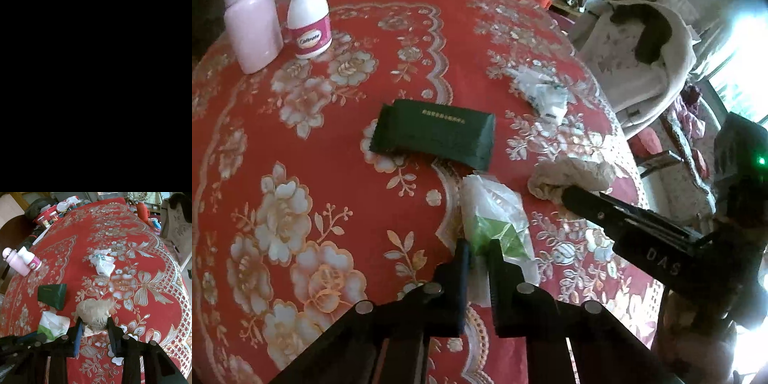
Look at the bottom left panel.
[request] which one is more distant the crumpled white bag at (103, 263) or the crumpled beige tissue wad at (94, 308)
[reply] crumpled white bag
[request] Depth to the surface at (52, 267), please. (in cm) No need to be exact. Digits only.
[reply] 25
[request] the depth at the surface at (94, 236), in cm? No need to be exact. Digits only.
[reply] 27
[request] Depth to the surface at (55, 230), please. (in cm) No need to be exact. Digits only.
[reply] 54
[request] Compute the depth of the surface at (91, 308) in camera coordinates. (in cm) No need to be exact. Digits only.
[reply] 10
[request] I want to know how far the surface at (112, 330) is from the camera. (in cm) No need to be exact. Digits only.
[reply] 9
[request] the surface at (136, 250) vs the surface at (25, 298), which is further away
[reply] surface at (25, 298)
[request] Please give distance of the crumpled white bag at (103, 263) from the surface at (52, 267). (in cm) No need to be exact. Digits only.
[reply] 18
